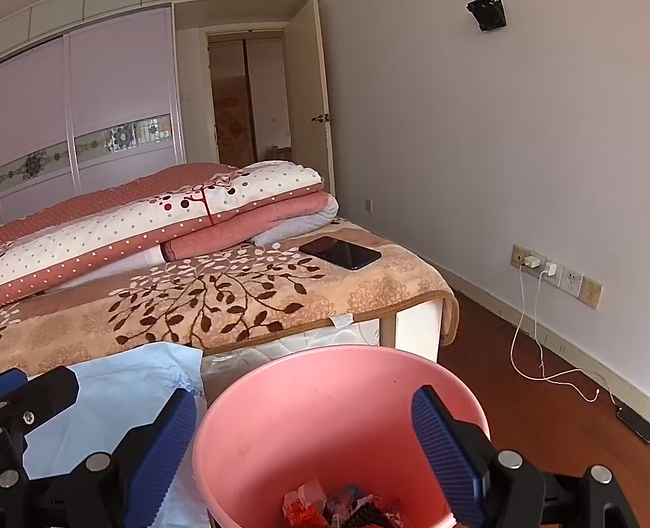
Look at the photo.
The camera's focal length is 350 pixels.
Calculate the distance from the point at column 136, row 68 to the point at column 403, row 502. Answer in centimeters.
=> 289.9 cm
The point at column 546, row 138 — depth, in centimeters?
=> 97.4 cm
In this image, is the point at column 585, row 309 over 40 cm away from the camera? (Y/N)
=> Y
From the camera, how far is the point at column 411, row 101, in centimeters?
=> 164.5 cm
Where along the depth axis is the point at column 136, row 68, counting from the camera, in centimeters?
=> 203.8 cm
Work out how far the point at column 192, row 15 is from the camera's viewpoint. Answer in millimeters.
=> 2329 mm
